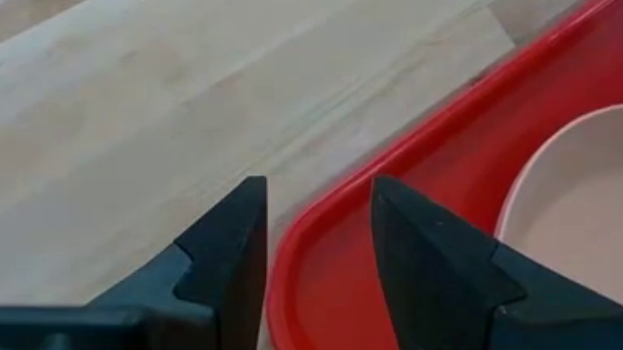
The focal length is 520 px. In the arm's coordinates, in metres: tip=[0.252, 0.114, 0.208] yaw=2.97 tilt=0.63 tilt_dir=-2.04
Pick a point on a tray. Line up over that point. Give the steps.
Tray: pixel (591, 66)
Where the gripper would land: (221, 230)
Error right in the picture: about 0.281 m
Error up in the picture: about 0.123 m
Picture right, in the arm's axes = (cos(yaw), sin(yaw)) = (cos(2.97), sin(2.97)) = (-0.985, 0.171)
Picture up, in the arm's axes = (-sin(yaw), cos(yaw)) = (-0.171, -0.985)
Move = error right * picture right + error up * picture up = 0.281 * (-0.985, 0.171) + 0.123 * (-0.171, -0.985) = (-0.298, -0.073) m
New position = tip + move = (0.252, 0.114) + (-0.298, -0.073) = (-0.046, 0.041) m
Distance to move = sqrt((-0.298)^2 + (-0.073)^2) = 0.307 m
Lined up already (within 0.02 m)? 0.307 >= 0.02, so no
